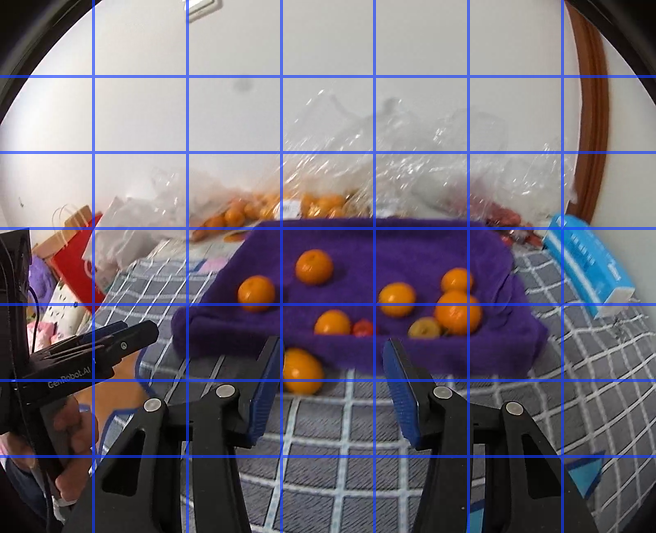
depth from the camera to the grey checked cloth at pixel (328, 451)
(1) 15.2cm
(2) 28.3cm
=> 1
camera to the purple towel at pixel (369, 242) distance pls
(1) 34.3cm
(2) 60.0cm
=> 1
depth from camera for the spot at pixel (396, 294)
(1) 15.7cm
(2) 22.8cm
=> 2
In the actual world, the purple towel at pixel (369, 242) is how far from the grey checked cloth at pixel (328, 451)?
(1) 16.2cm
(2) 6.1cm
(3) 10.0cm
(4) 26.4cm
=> 4
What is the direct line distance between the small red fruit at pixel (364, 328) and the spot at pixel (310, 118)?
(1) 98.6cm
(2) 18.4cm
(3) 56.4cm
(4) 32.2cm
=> 4
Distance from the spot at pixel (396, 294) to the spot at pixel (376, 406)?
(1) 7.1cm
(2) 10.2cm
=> 2
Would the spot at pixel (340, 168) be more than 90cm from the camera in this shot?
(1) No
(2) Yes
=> 1
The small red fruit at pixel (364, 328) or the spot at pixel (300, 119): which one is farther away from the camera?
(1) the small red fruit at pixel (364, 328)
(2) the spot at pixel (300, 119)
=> 2
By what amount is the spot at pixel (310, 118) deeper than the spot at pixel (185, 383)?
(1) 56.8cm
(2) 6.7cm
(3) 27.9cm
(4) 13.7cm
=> 4
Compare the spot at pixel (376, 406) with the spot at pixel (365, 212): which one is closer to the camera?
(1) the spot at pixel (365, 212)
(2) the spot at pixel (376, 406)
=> 2
